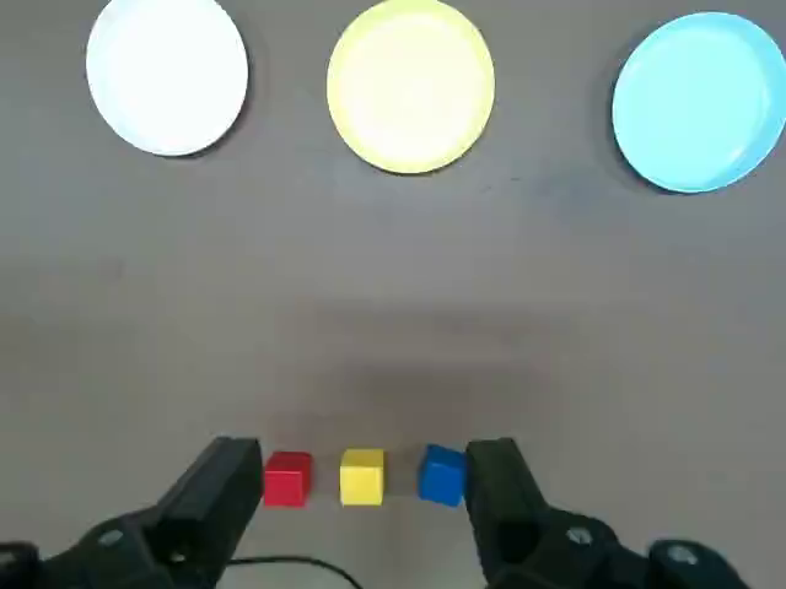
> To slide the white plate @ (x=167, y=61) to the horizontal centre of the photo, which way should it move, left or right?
Right
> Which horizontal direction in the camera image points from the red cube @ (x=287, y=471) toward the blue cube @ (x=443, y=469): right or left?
Right
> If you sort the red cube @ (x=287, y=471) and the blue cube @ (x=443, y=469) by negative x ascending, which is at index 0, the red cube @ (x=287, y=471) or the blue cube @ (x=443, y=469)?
The blue cube
